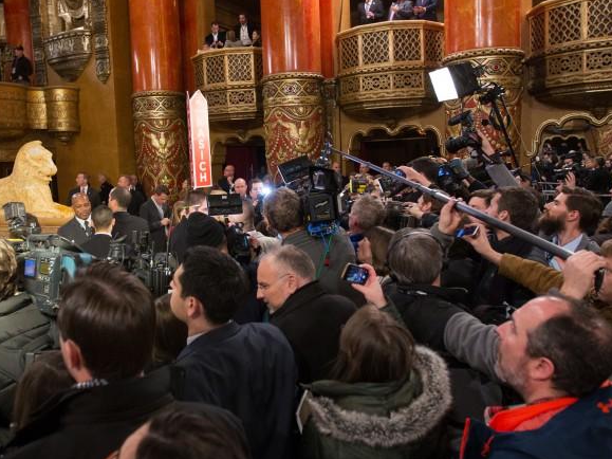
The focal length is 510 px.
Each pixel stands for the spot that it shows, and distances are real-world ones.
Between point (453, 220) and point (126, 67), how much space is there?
33.7ft

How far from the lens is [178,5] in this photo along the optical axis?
1080cm

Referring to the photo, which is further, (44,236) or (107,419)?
(44,236)

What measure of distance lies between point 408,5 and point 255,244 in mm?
7458

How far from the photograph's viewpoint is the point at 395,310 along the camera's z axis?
6.96 feet

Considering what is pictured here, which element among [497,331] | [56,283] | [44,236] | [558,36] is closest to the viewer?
[497,331]

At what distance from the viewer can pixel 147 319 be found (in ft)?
3.62

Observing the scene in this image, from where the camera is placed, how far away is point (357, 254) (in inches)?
126

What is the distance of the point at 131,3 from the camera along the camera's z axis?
10043 millimetres

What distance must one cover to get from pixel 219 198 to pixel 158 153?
7667 millimetres

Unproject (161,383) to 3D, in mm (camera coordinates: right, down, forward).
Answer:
(-293, 307, 1004)

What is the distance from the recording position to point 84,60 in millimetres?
10708

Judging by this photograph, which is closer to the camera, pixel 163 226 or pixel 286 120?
pixel 163 226

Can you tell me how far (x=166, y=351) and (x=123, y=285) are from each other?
0.84 metres

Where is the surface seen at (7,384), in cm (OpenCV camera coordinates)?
(-114, 59, 184)

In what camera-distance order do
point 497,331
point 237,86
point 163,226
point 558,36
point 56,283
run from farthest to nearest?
point 237,86, point 558,36, point 163,226, point 56,283, point 497,331

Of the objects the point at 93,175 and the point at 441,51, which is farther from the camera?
the point at 93,175

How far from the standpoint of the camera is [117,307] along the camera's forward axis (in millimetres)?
1064

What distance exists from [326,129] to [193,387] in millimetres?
8647

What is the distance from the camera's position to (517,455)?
116cm

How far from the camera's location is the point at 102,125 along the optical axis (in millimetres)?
10850

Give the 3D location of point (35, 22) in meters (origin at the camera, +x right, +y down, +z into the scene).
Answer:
(-6.46, -4.92, 11.13)

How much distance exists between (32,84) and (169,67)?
149 inches
